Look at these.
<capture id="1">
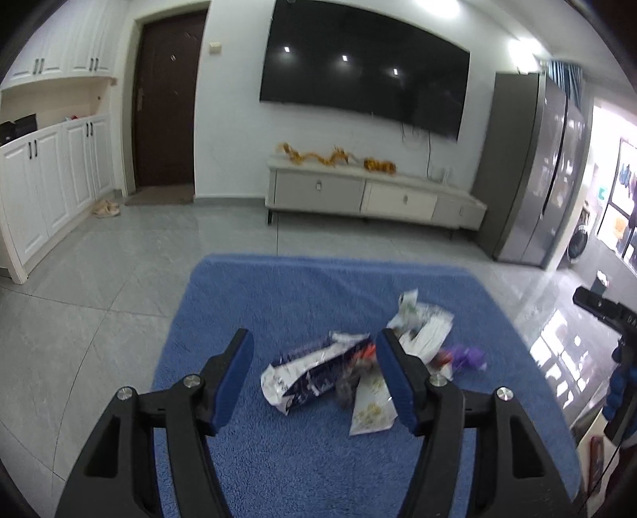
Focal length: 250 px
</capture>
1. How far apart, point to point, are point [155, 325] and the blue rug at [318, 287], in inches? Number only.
31.0
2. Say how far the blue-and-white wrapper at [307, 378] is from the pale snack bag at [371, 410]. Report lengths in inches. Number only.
3.0
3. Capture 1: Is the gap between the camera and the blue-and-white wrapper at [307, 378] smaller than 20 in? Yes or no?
yes
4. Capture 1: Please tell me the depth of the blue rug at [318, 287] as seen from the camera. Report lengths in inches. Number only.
15.8
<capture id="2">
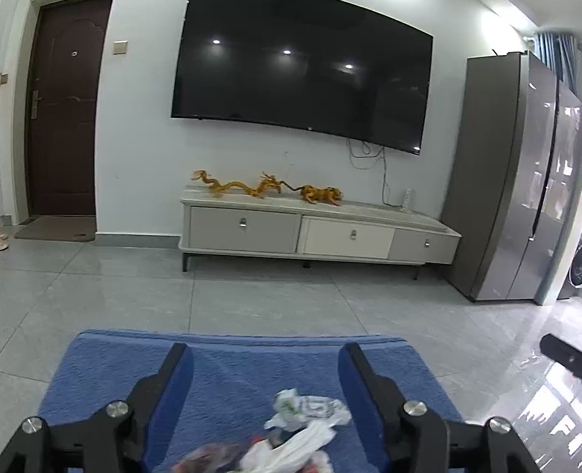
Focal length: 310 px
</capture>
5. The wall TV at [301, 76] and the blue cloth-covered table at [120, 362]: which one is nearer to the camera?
blue cloth-covered table
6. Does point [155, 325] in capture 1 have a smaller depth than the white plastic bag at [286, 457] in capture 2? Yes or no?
no
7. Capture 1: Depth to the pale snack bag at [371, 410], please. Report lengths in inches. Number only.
8.3
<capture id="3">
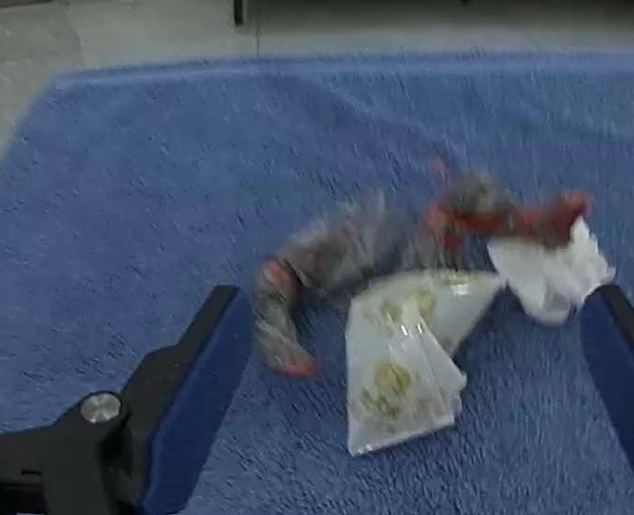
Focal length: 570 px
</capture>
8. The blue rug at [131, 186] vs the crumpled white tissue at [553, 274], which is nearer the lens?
crumpled white tissue
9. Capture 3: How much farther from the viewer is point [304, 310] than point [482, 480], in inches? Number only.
2.5
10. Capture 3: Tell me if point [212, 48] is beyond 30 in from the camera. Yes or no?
yes
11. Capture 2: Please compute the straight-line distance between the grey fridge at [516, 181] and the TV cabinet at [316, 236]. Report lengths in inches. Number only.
52.6
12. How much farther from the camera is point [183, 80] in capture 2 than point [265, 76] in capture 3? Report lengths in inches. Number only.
41.3
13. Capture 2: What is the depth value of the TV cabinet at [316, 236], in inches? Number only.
68.1
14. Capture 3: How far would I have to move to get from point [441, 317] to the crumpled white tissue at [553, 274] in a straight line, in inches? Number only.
2.5
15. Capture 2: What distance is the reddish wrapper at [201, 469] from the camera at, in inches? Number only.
9.4
